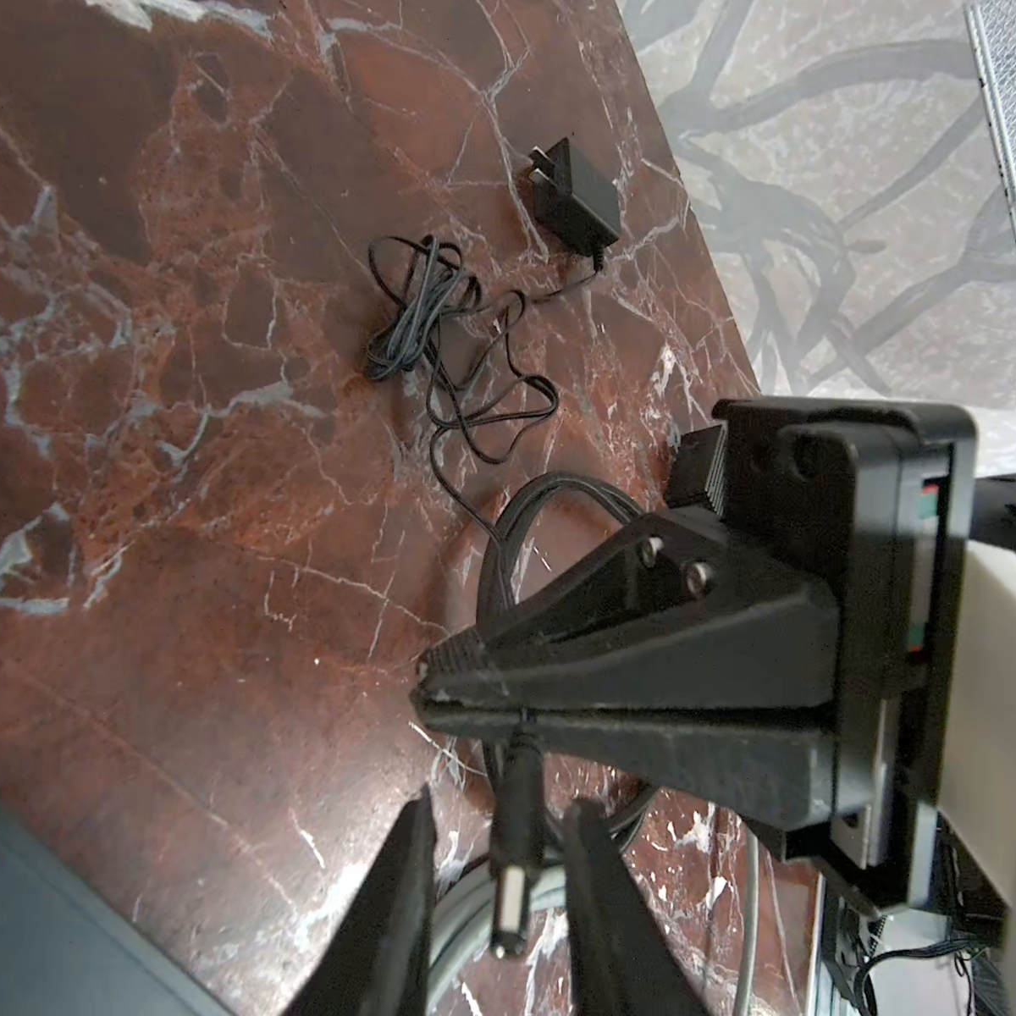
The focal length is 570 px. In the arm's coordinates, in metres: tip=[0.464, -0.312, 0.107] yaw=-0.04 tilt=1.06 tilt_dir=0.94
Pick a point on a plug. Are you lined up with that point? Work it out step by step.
Plug: at (513, 865)
Spot straight below the gripper: (494, 836)
Gap right in the picture ≈ -0.003 m
Gap up in the picture ≈ -0.003 m
Picture right, in the arm's axes = (cos(yaw), sin(yaw)) = (cos(-0.04), sin(-0.04)) = (0.999, -0.040)
Picture up, in the arm's axes = (-sin(yaw), cos(yaw)) = (0.040, 0.999)
Move = gap right · picture right + gap up · picture up = -0.003 · (0.999, -0.040) + (-0.003) · (0.040, 0.999) = (-0.003, -0.003) m
Goal = tip + move = (0.464, -0.312) + (-0.003, -0.003) = (0.461, -0.315) m
Distance to move = √((-0.003)² + (-0.003)²) = 0.004 m
Lined up (within 0.02 m)? 0.004 < 0.02, so yes
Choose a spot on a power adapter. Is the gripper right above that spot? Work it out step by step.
Power adapter: at (572, 196)
Spot straight below the gripper: (494, 836)
Gap right in the picture ≈ 0.118 m
Gap up in the picture ≈ 0.259 m
Picture right, in the arm's axes = (cos(yaw), sin(yaw)) = (cos(-0.04), sin(-0.04)) = (0.999, -0.040)
Picture up, in the arm's axes = (-sin(yaw), cos(yaw)) = (0.040, 0.999)
Move = gap right · picture right + gap up · picture up = 0.118 · (0.999, -0.040) + 0.259 · (0.040, 0.999) = (0.128, 0.254) m
Goal = tip + move = (0.464, -0.312) + (0.128, 0.254) = (0.592, -0.058) m
Distance to move = √(0.128² + 0.254²) = 0.284 m
Lined up (within 0.02 m)? 0.284 ≥ 0.02, so no
